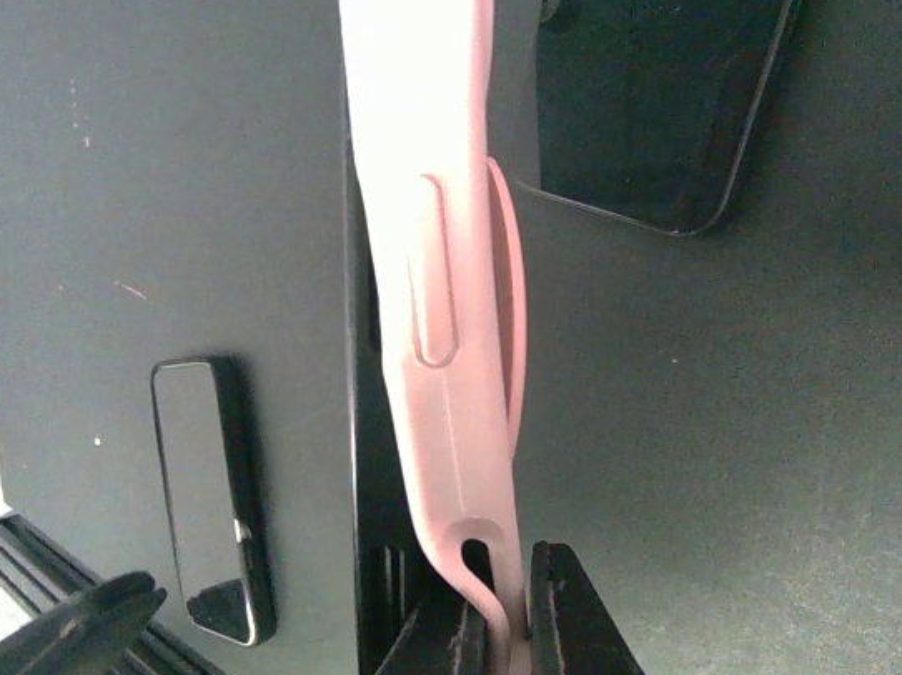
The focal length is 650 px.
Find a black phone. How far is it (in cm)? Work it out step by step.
Pixel: (212, 497)
Opposite edges: (190, 360), (233, 641)
Span in the image = √((233 − 190)² + (641 − 360)²) = 284 px
Physical span ≈ 14.8 cm
Distance from the camera = focal length × physical span / span in the image = 650 × 14.8 / 284 = 33.9 cm
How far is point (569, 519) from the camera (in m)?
0.208
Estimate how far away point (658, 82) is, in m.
0.169
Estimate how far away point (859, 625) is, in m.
0.158
